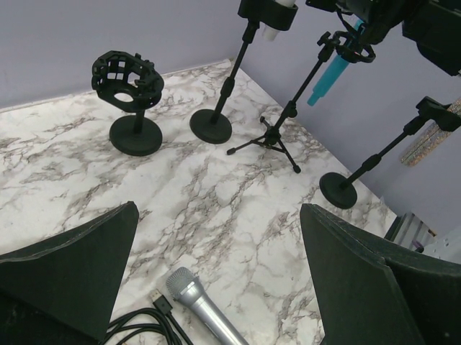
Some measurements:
[request] How far in front of the end effector tip, along its axis, is the grey microphone?
[reply] Approx. 6.1 cm.
[request] Give the horizontal offset in the image from the fingertips to the grey microphone.
[reply] Left 6.5 cm.
